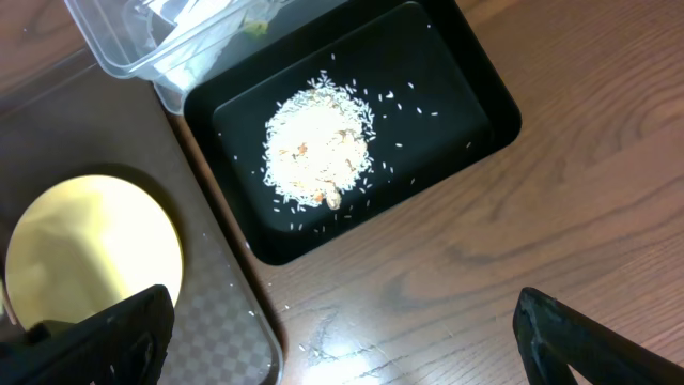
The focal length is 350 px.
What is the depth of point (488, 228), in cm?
33.8
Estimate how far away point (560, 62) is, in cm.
34.0
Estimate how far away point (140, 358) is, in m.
0.084
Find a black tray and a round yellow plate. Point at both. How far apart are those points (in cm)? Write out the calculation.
Black tray: pixel (400, 43), depth: about 35.1 cm
Round yellow plate: pixel (93, 250), depth: about 36.2 cm
Gap across the image: about 38.5 cm
Depth gap = 36.2 - 35.1 = 1.1 cm
Distance = sqrt(gap across the image^2 + depth gap^2) = sqrt(38.5^2 + 1.1^2) = 38.5 cm
